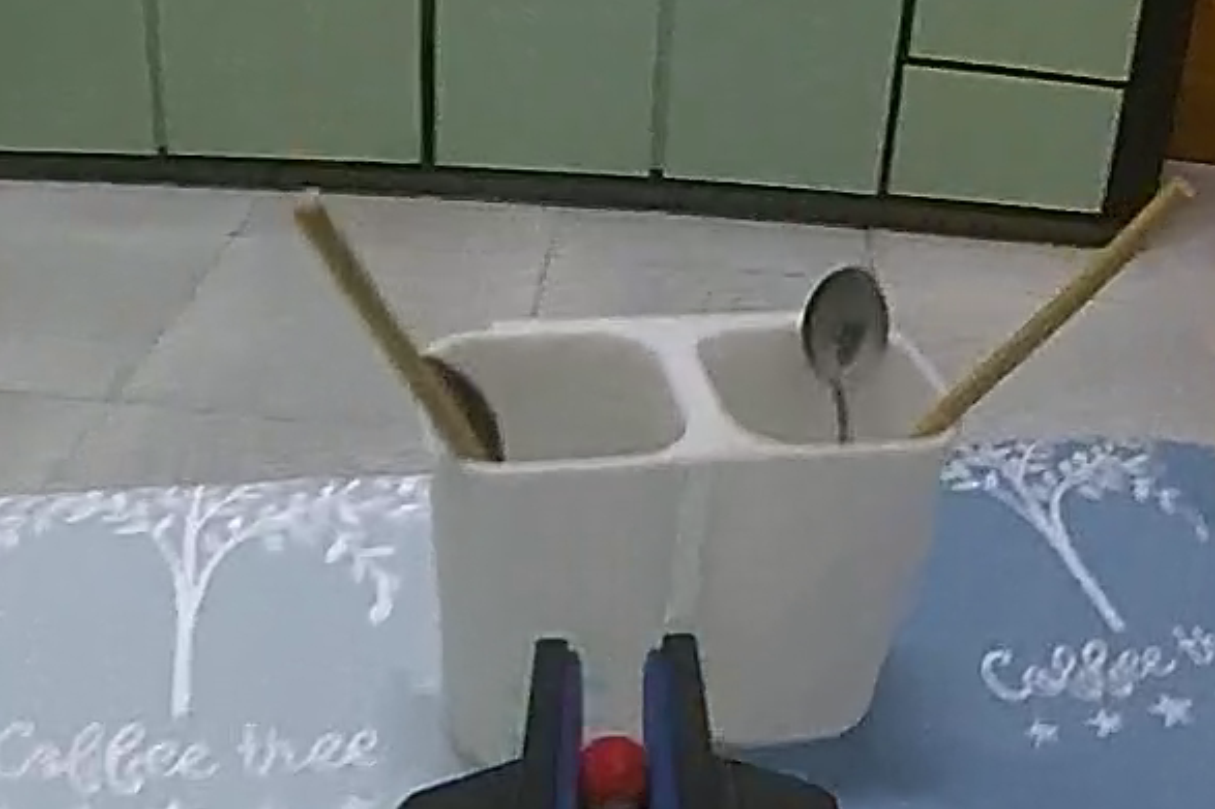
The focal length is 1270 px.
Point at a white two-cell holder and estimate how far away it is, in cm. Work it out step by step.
Position in the image: (671, 485)
Edges: (436, 547), (932, 520)
Span in pixels = sqrt((932 - 436)^2 + (547 - 520)^2) = 497 px
Physical span: about 14.4 cm
Distance from the camera = focal length * physical span / span in pixels = 1270 * 14.4 / 497 = 36.8 cm
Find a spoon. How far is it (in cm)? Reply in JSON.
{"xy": [843, 315], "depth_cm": 39.0}
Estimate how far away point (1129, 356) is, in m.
1.71
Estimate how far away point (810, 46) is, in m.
1.90
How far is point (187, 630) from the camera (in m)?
0.43
